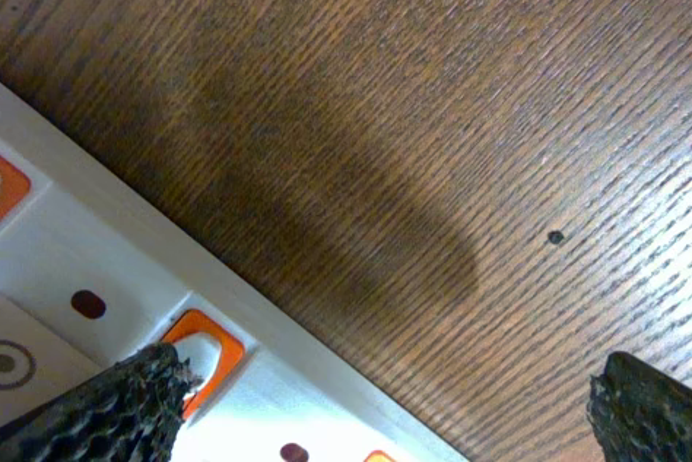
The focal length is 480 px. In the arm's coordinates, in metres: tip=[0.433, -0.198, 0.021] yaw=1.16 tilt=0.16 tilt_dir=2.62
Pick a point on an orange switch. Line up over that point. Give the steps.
Orange switch: at (205, 350)
Spot straight below the gripper: (390, 298)
Gap right in the picture ≈ -0.040 m
Gap up in the picture ≈ 0.000 m
Picture right, in the arm's axes = (cos(yaw), sin(yaw)) = (cos(1.16), sin(1.16)) = (0.399, 0.917)
Picture up, in the arm's axes = (-sin(yaw), cos(yaw)) = (-0.917, 0.399)
Move = gap right × picture right + gap up × picture up = -0.040 × (0.399, 0.917) + 0.000 × (-0.917, 0.399) = (-0.016, -0.037) m
Goal = tip + move = (0.433, -0.198) + (-0.016, -0.037) = (0.417, -0.235) m
Length of the move = √((-0.016)² + (-0.037)²) = 0.040 m
Lined up before the move (within 0.02 m)? 0.040 ≥ 0.02, so no
